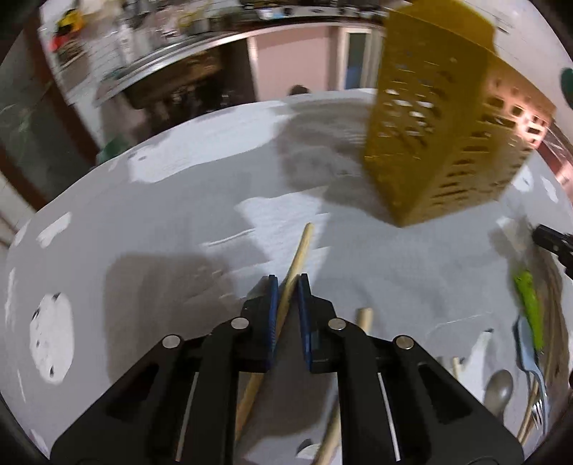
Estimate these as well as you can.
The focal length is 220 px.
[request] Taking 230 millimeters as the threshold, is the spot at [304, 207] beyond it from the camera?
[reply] no
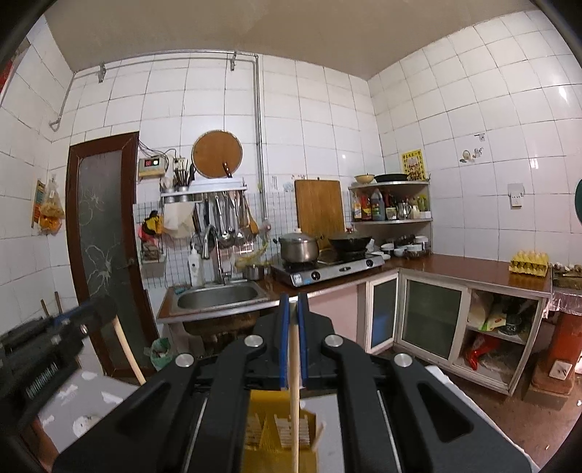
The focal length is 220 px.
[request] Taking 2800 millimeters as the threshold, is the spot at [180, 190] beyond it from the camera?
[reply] no
